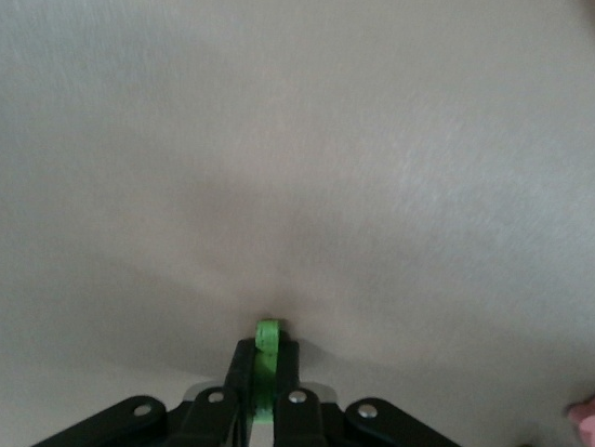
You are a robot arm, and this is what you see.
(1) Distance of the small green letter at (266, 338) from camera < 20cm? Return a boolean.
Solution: true
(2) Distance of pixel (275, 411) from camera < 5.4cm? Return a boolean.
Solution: false
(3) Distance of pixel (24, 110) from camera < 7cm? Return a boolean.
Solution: false
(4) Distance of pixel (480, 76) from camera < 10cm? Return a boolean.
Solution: false
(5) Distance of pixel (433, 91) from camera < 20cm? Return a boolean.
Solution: true
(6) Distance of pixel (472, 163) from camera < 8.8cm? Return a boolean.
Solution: false
